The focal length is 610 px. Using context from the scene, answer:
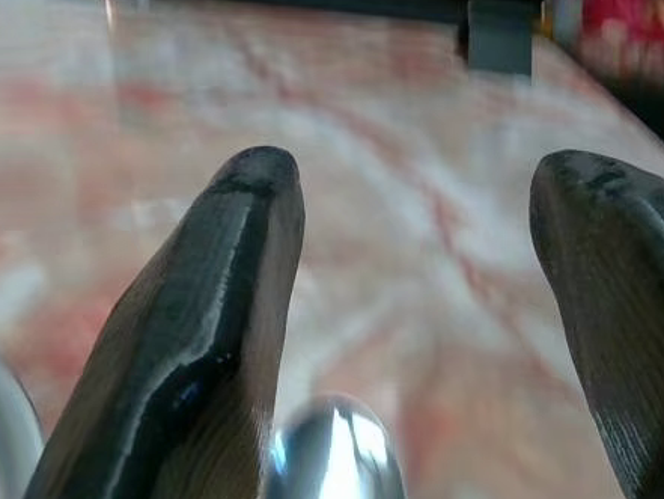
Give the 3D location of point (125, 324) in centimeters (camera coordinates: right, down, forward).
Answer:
(-2.1, 0.8, 6.2)

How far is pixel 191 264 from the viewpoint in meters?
0.064

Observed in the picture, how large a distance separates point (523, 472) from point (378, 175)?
20.1cm

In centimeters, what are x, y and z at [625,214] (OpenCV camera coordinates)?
(3.4, -0.4, 7.1)

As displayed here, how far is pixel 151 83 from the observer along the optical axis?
17.96 inches

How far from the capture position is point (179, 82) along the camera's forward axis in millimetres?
466

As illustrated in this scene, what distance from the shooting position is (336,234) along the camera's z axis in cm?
30.2

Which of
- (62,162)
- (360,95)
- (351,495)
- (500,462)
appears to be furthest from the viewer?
(360,95)

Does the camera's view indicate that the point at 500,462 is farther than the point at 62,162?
No

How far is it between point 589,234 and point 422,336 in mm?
173

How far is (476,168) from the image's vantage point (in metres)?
0.384

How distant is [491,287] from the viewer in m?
0.279

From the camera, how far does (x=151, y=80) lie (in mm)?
463

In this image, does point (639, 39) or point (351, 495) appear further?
point (639, 39)

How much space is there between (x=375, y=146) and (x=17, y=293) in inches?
9.16

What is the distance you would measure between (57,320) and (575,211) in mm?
204

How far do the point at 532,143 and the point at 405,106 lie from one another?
0.100m

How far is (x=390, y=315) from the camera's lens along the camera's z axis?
255 mm

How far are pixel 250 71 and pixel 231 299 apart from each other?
0.474m

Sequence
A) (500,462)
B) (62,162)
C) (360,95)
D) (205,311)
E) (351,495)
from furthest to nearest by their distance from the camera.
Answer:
(360,95) → (62,162) → (500,462) → (351,495) → (205,311)

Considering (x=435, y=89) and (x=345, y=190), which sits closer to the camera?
(x=345, y=190)

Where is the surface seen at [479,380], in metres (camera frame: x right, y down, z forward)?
(0.054, 0.048, 0.231)

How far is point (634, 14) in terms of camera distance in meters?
1.209
